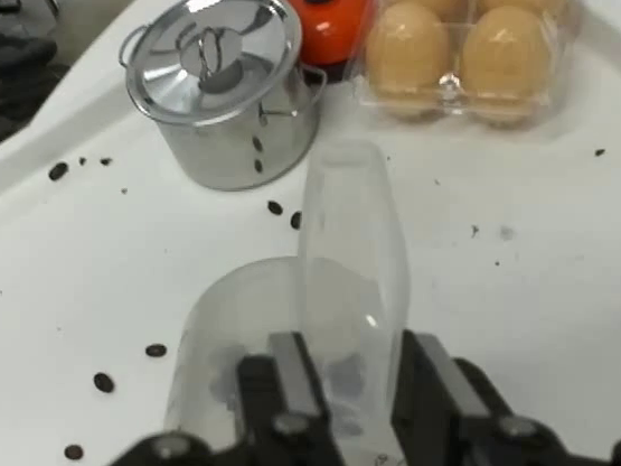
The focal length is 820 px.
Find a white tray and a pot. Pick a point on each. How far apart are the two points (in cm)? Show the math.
White tray: pixel (27, 276), depth ≈ 49.8 cm
Pot: pixel (216, 85), depth ≈ 42.2 cm
Difference in the image plane ≈ 14.8 cm
Depth difference = 49.8 − 42.2 = 7.6 cm
Distance = √(difference in the image plane² + depth difference²) = √(14.8² + 7.6²) = 16.6 cm
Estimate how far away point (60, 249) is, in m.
0.499
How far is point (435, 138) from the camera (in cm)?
45.1
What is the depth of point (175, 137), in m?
0.438
